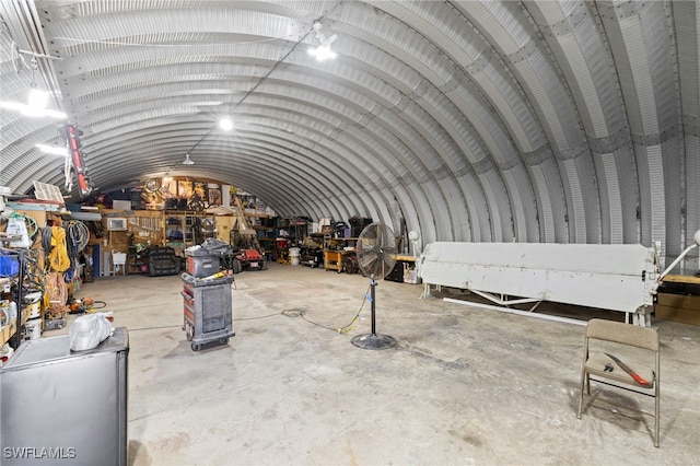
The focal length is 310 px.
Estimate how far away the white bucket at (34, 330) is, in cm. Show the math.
Edges: (33, 319), (33, 339)
Real size ≈ 28.4 cm
Size in the image = 339 − 319 = 20 px
Depth = focal length × real size ÷ size in the image = 310 × 28.4 ÷ 20 = 440.2 cm
